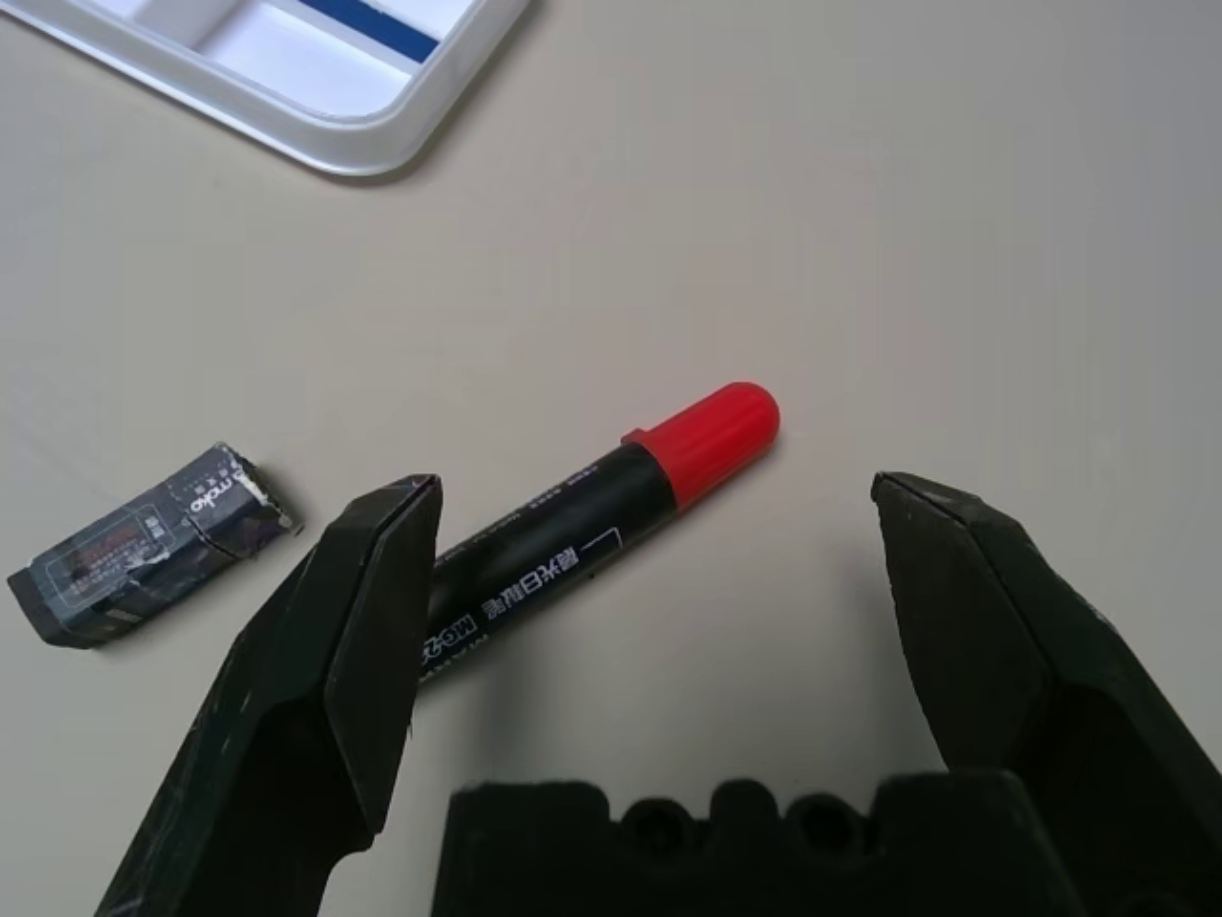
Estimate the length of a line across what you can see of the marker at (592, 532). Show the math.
True size: about 2.0 cm
Endpoints: (560, 482), (612, 562)
Size in the image = sqrt((612 - 560)^2 + (562 - 482)^2) = 95 px
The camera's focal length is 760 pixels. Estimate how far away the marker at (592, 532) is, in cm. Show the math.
Depth = focal length * true size / size in the image = 760 * 2.0 / 95 = 16.0 cm
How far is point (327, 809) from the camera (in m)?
0.085
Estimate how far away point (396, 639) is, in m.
0.101
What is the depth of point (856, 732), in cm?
15.8
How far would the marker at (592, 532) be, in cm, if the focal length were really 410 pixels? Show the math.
Depth = focal length * true size / size in the image = 410 * 2.0 / 95 = 8.6 cm
